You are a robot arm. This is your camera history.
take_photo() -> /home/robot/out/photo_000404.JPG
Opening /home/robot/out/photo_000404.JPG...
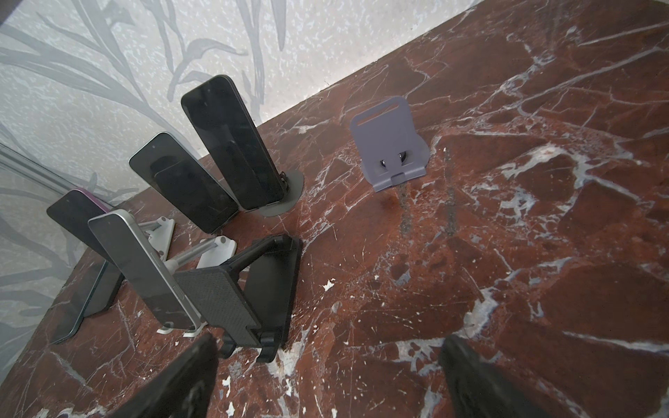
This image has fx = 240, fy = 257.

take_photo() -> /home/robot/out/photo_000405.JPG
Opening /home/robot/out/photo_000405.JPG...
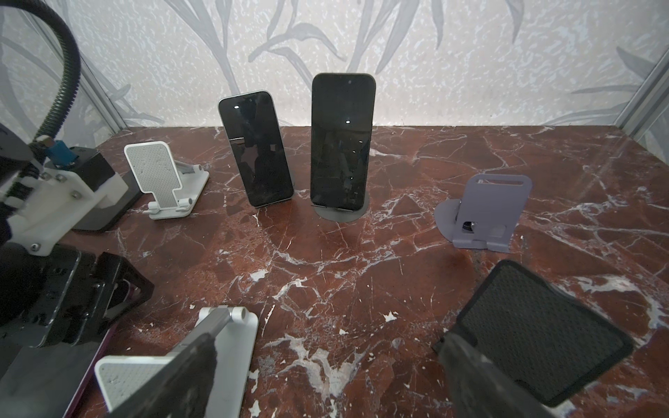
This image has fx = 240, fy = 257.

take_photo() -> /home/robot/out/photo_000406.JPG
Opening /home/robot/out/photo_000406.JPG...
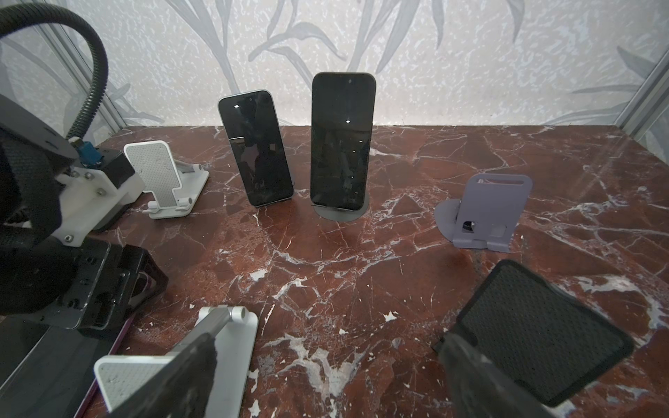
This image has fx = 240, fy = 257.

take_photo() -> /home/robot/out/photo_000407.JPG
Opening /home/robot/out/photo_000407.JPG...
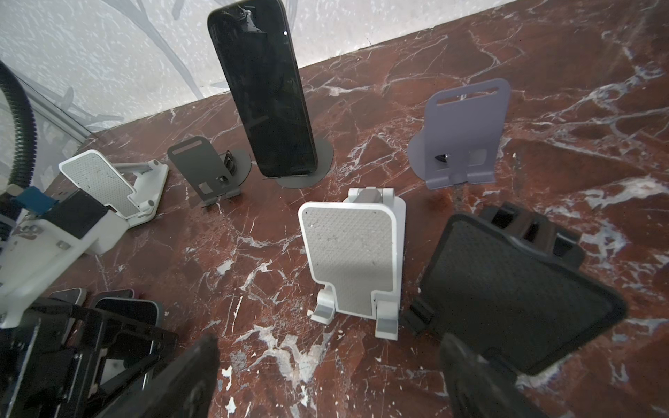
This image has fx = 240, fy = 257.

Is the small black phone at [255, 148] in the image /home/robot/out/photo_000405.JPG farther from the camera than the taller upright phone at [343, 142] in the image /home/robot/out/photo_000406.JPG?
yes

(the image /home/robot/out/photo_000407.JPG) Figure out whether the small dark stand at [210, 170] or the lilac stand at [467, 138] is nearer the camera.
the lilac stand

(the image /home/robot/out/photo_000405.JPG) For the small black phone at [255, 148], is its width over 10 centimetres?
no

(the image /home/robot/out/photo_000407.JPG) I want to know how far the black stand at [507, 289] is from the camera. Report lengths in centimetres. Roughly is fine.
about 12 centimetres

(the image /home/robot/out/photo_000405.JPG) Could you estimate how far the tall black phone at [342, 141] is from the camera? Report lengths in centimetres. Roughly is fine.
about 28 centimetres

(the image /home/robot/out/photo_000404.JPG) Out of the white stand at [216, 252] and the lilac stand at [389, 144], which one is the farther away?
the white stand

